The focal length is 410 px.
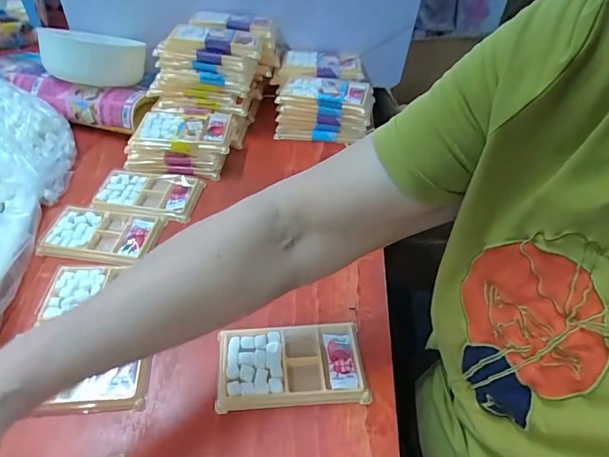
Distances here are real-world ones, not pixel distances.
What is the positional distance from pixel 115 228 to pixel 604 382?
19.84 inches

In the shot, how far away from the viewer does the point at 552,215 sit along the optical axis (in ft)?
0.77

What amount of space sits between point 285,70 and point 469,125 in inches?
20.15

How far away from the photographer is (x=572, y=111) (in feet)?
0.72

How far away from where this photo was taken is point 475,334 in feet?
1.00

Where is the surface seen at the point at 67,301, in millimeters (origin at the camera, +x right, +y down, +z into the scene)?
(-253, 78, 425)

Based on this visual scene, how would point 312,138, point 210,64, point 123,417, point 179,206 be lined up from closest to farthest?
point 123,417 < point 179,206 < point 210,64 < point 312,138

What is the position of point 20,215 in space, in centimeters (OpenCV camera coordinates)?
(-34.9, -1.6, 48.7)

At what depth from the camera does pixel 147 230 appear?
0.51 metres

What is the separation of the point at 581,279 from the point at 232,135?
0.50m

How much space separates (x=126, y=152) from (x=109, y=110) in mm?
97

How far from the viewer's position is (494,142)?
23.8 centimetres

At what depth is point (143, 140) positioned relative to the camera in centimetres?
56.6

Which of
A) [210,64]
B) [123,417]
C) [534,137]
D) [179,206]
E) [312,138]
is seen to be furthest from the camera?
[312,138]

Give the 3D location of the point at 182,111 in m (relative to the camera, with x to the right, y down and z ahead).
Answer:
(-0.190, -0.181, 0.632)

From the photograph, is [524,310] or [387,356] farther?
[387,356]

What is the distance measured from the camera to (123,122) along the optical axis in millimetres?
622

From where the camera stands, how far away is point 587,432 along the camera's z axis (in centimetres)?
24.3

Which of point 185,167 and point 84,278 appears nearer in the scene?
point 84,278

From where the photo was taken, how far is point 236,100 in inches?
24.77

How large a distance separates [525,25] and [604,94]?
5.6 cm

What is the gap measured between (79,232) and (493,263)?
0.46 m

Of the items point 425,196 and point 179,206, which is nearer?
point 425,196
